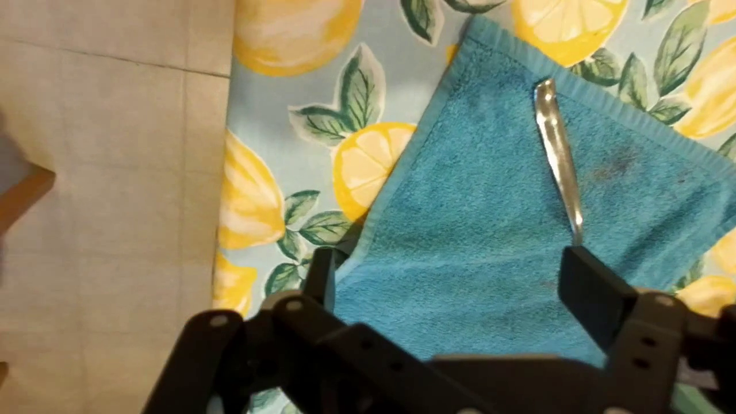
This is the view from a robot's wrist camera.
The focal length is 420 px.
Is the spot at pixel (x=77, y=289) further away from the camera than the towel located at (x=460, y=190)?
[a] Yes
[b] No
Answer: [a]
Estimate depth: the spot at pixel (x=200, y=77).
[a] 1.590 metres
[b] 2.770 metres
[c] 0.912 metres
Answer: [c]
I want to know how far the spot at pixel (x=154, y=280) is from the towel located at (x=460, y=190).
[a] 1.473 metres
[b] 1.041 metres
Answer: [b]
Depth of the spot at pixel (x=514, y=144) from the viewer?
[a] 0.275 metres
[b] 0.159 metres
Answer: [a]
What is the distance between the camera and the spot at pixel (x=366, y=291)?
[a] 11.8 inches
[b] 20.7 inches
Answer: [a]
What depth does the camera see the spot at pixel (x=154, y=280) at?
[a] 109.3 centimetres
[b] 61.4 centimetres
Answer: [a]
